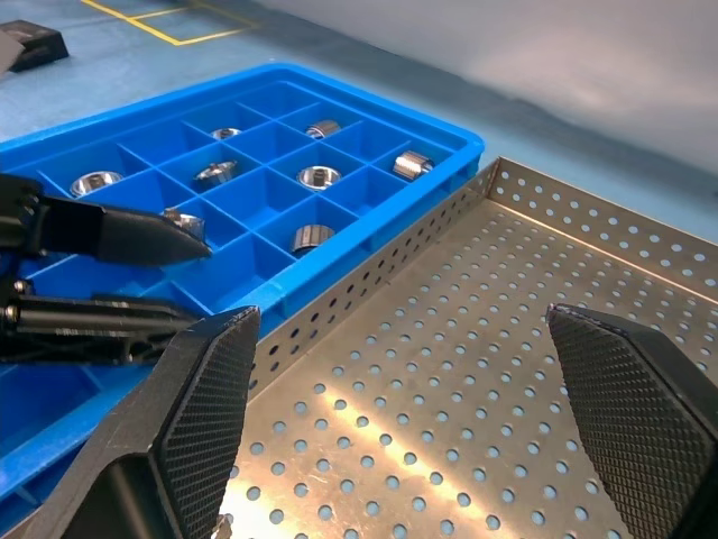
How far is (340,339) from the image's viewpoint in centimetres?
28.4

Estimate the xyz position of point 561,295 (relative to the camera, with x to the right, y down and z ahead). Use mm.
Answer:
(157, 21, 331)

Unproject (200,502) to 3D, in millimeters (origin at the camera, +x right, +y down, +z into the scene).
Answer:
(-24, 37, 69)

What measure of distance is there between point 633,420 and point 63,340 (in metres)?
0.183

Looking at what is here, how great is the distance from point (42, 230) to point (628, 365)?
22.3cm

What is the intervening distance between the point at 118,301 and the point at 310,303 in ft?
0.346

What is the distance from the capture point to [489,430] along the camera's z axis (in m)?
0.248

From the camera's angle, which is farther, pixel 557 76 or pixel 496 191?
pixel 557 76

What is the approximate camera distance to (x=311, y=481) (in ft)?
0.722

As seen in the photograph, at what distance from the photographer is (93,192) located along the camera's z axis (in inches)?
11.50

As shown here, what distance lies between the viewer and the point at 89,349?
158 mm

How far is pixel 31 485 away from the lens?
0.159 metres

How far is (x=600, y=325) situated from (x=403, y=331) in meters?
0.214

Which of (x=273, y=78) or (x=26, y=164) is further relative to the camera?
(x=273, y=78)

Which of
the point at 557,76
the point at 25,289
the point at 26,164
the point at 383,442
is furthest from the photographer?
the point at 557,76

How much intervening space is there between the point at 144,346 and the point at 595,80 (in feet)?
2.146

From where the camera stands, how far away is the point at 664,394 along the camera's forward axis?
0.213 feet

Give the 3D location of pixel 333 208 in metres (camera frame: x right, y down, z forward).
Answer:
(-0.013, -0.043, 0.322)

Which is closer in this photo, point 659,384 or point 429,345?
point 659,384

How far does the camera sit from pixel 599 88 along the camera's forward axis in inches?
23.40

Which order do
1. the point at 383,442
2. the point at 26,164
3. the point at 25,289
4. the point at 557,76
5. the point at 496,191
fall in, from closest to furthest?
the point at 25,289 < the point at 383,442 < the point at 26,164 < the point at 496,191 < the point at 557,76

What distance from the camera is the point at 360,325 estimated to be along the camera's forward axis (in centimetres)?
29.5

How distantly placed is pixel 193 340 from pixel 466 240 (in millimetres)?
316
